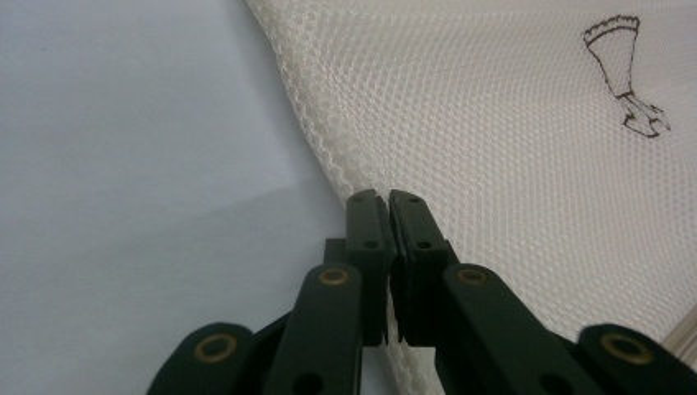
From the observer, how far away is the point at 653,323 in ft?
0.487

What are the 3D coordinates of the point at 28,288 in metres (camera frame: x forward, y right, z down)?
(0.088, -0.079, 0.023)

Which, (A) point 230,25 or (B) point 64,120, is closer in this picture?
(B) point 64,120

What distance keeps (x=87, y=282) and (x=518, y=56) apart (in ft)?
0.644

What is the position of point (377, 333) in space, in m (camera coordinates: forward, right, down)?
(0.079, 0.007, 0.030)

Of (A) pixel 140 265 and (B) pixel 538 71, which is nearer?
(A) pixel 140 265

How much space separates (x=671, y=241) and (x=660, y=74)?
0.119 meters

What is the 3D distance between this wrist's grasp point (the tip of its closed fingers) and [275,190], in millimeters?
36

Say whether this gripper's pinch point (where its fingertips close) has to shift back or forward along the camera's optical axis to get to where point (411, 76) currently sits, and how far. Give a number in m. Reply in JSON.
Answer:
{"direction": "forward", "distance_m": 0.030}

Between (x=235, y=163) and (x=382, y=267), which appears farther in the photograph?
(x=235, y=163)

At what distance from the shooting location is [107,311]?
9.1 centimetres

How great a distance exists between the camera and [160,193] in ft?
0.346

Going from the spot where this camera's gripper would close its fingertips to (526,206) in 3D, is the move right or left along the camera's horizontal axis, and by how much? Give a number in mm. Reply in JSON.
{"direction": "right", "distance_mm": 63}

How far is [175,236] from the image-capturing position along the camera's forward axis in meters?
0.103

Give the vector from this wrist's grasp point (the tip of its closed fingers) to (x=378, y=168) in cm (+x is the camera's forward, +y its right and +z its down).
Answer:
(0.4, 0.0, -1.6)

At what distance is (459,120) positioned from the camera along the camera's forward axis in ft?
0.485

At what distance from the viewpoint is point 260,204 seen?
0.115 m

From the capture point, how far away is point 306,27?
4.80 inches

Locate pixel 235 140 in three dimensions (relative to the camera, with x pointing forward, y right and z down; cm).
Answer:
(11.9, -3.7, -1.9)

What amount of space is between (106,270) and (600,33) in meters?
0.269

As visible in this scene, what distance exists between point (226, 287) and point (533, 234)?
0.115 m

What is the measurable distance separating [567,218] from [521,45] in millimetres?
88

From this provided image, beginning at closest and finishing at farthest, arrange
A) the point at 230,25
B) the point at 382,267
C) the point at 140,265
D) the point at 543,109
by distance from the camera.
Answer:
1. the point at 382,267
2. the point at 140,265
3. the point at 230,25
4. the point at 543,109

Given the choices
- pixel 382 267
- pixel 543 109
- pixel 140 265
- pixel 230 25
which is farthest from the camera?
pixel 543 109

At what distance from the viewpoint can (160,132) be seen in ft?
0.366

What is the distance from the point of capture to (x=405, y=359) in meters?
0.096

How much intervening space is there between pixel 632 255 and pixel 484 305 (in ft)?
0.481
